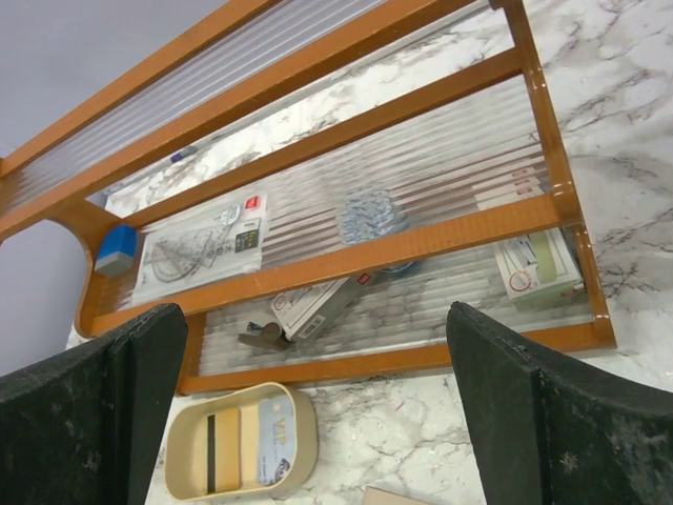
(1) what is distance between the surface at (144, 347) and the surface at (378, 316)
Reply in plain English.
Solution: As the crow flies, the surface at (144, 347) to the surface at (378, 316) is 0.385m.
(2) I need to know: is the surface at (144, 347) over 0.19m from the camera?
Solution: No.
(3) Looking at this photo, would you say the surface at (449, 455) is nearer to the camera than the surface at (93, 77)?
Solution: Yes.
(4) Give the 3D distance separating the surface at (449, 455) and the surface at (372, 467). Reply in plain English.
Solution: As the crow flies, the surface at (449, 455) to the surface at (372, 467) is 0.076m.
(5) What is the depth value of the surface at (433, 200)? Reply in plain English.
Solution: Along the camera's viewing axis, the surface at (433, 200) is 0.334m out.
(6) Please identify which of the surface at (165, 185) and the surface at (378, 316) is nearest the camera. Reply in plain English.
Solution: From the camera's viewpoint, the closer of the surface at (165, 185) and the surface at (378, 316) is the surface at (378, 316).
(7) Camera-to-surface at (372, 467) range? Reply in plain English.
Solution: The surface at (372, 467) has a depth from the camera of 0.427m.
